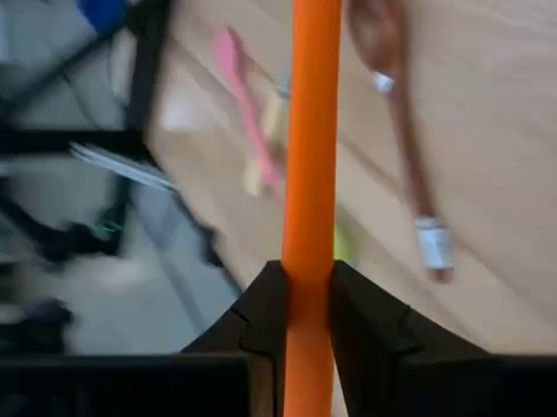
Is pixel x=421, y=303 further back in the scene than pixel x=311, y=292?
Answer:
yep
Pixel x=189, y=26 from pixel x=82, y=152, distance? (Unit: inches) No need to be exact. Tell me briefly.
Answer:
Approximately 10 inches.
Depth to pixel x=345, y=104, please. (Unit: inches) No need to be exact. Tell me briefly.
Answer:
13 inches, roughly.
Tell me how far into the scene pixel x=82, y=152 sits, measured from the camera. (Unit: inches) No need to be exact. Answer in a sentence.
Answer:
I'd estimate 22 inches.
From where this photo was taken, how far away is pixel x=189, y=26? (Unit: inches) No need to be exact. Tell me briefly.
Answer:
Roughly 19 inches from the viewpoint.
